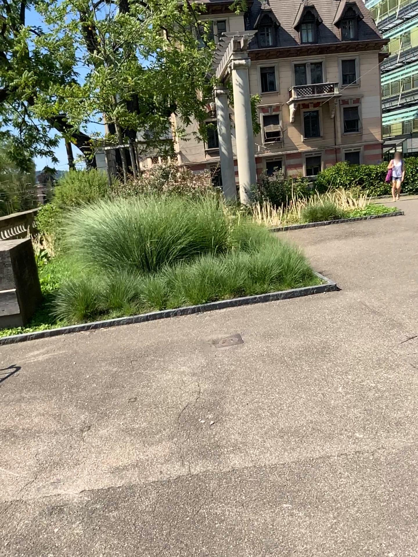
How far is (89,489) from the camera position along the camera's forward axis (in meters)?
2.41

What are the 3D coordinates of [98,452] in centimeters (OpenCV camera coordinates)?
(-64, 105, 273)

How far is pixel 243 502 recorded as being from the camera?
2146 mm

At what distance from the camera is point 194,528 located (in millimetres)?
2029

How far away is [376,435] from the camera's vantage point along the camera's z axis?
249 cm

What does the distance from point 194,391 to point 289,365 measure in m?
0.76

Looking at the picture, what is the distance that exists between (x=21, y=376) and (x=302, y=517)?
2853 millimetres

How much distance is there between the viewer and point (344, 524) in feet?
6.35

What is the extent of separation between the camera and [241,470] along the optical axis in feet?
7.82

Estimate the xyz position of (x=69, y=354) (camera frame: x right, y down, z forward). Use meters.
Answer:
(-1.31, 0.78, 4.41)

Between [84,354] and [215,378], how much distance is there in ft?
4.92

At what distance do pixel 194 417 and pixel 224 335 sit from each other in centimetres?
152

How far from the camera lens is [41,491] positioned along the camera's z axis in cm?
245

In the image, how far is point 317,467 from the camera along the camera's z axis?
7.57ft

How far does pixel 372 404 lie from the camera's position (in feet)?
9.16

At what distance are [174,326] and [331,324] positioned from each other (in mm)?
1636

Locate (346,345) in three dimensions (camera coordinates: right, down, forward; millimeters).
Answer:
(1106, 589, 3742)

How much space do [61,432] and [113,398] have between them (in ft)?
1.58
